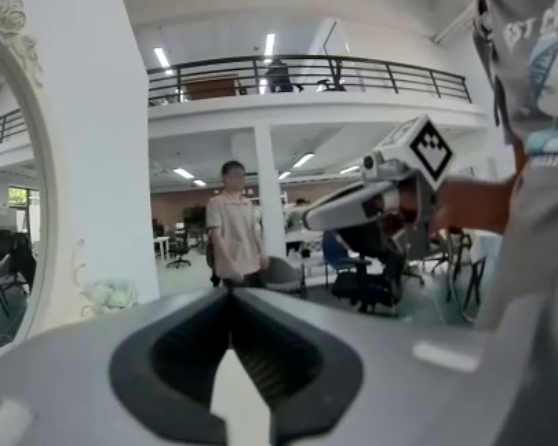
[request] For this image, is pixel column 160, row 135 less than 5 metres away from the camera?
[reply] yes
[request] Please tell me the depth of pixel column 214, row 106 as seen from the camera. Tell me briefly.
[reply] The camera is separated from pixel column 214, row 106 by 2.49 metres.
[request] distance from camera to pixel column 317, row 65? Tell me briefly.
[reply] From the lens, pixel column 317, row 65 is about 3.10 metres away.
